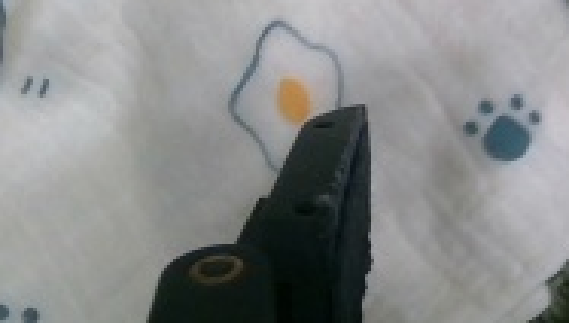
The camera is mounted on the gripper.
> Is the white cloth at pixel x=159, y=59 in front of the point at x=211, y=260, as seen from the camera?
No.
> depth of the point at x=135, y=278
[metres]
0.154 metres.
> the camera and the point at x=117, y=169 more than 0.087 metres apart?
Yes.
